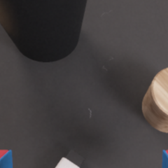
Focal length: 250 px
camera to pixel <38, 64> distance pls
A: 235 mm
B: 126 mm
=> A
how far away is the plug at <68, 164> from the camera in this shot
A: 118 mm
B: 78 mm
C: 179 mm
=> C
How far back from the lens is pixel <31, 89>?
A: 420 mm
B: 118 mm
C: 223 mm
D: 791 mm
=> C
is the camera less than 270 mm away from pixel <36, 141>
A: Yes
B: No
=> A
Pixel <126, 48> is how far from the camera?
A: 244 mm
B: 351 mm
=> A
